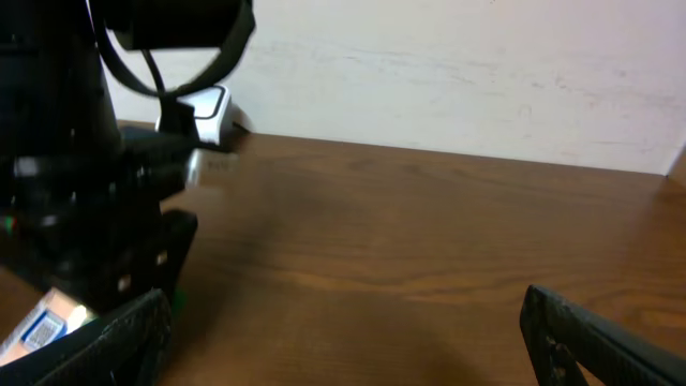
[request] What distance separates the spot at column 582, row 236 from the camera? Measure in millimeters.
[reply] 426mm
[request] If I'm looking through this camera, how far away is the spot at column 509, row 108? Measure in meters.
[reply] 0.563m
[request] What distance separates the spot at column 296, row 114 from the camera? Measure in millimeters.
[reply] 593mm
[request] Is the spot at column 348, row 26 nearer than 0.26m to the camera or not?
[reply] no
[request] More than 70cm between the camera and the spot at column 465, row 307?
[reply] no
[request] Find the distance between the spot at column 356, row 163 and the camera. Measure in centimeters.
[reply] 54.6cm
